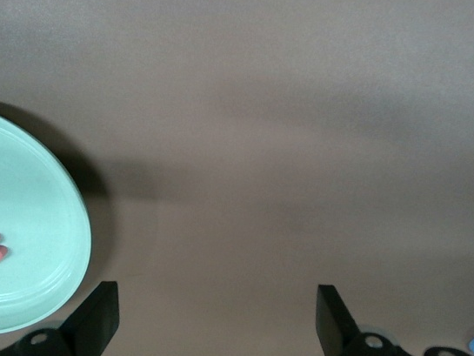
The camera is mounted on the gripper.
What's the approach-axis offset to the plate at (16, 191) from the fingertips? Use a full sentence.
Along the tool axis, the plate at (16, 191) sits beyond the tool tip by 4.2 inches.
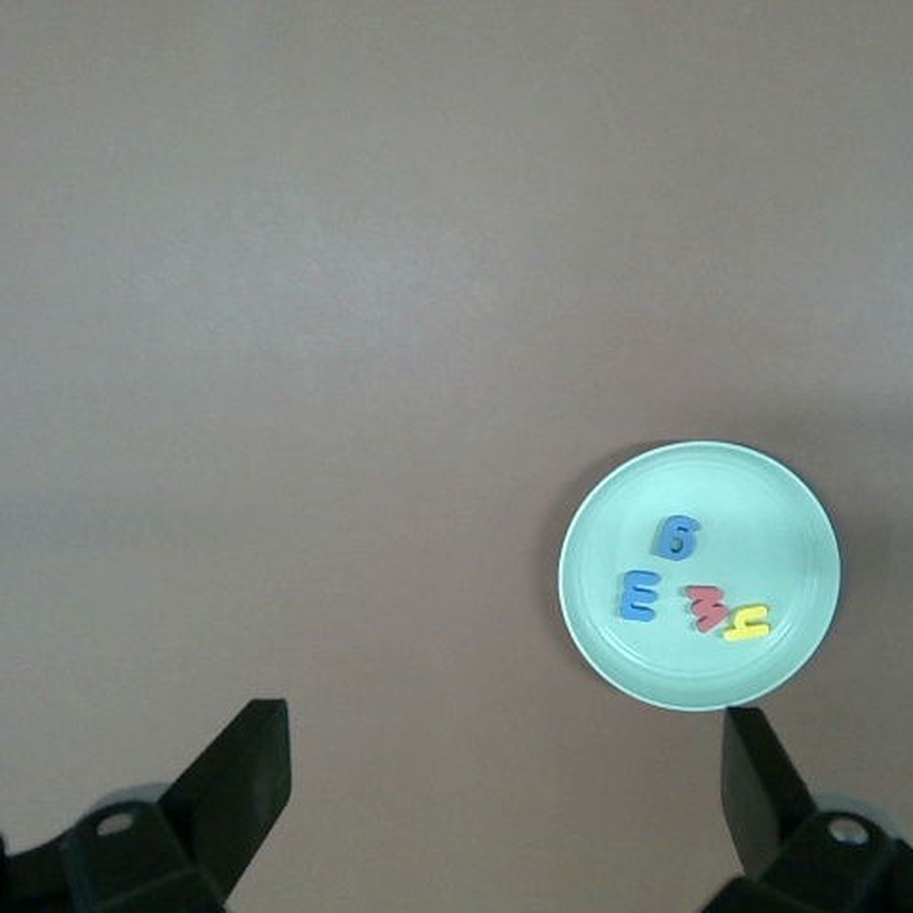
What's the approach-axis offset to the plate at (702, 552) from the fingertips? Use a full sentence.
Along the tool axis, the plate at (702, 552) sits beyond the tool tip by 14.9 inches.
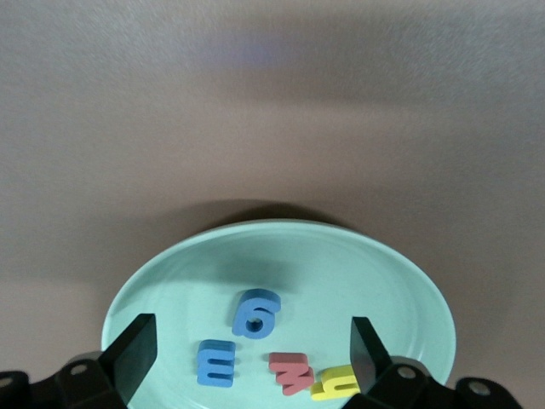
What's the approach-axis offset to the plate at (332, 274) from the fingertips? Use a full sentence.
Along the tool axis, the plate at (332, 274) sits beyond the tool tip by 1.0 inches.
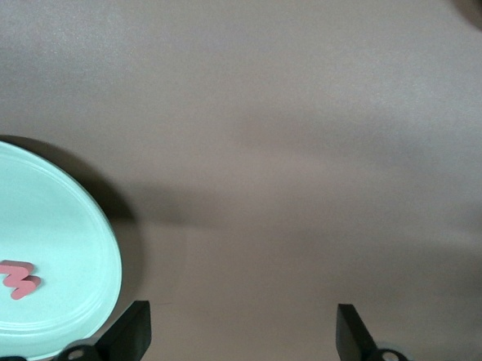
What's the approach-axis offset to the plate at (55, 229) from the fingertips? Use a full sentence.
Along the tool axis, the plate at (55, 229) sits beyond the tool tip by 4.0 inches.
